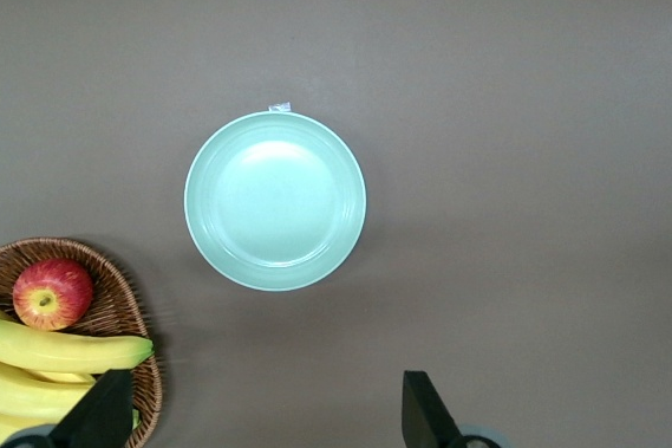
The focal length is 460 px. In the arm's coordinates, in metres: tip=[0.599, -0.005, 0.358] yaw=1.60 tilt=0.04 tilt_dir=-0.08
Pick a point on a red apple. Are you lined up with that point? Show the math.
Red apple: at (51, 293)
Spot straight below the gripper: (290, 220)
Gap right in the image: about -0.243 m
Gap up in the image: about -0.061 m
Image right, in the arm's axes = (cos(yaw), sin(yaw)) = (cos(1.60), sin(1.60)) = (-0.029, 1.000)
Image up, in the arm's axes = (-sin(yaw), cos(yaw)) = (-1.000, -0.029)
Move = gap right * image right + gap up * image up = -0.243 * (-0.029, 1.000) + (-0.061) * (-1.000, -0.029) = (0.068, -0.241) m
Target = tip + move = (0.599, -0.005) + (0.068, -0.241) = (0.667, -0.246) m
Length of the move = sqrt(0.068^2 + (-0.241)^2) = 0.250 m
Lined up (within 0.02 m)? 0.250 >= 0.02, so no
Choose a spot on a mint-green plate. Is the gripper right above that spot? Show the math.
Mint-green plate: at (276, 203)
Spot straight below the gripper: (290, 220)
Gap right in the image: about -0.015 m
Gap up in the image: about 0.019 m
Image right, in the arm's axes = (cos(yaw), sin(yaw)) = (cos(1.60), sin(1.60)) = (-0.029, 1.000)
Image up, in the arm's axes = (-sin(yaw), cos(yaw)) = (-1.000, -0.029)
Move = gap right * image right + gap up * image up = -0.015 * (-0.029, 1.000) + 0.019 * (-1.000, -0.029) = (-0.019, -0.016) m
Target = tip + move = (0.599, -0.005) + (-0.019, -0.016) = (0.580, -0.021) m
Length of the move = sqrt((-0.019)^2 + (-0.016)^2) = 0.025 m
Lined up (within 0.02 m)? 0.025 >= 0.02, so no
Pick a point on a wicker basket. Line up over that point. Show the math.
Wicker basket: at (59, 247)
Spot straight below the gripper: (290, 220)
Gap right in the image: about -0.253 m
Gap up in the image: about -0.022 m
Image right, in the arm's axes = (cos(yaw), sin(yaw)) = (cos(1.60), sin(1.60)) = (-0.029, 1.000)
Image up, in the arm's axes = (-sin(yaw), cos(yaw)) = (-1.000, -0.029)
Move = gap right * image right + gap up * image up = -0.253 * (-0.029, 1.000) + (-0.022) * (-1.000, -0.029) = (0.029, -0.252) m
Target = tip + move = (0.599, -0.005) + (0.029, -0.252) = (0.628, -0.257) m
Length of the move = sqrt(0.029^2 + (-0.252)^2) = 0.254 m
Lined up to begin with (within 0.02 m)? 0.254 >= 0.02, so no
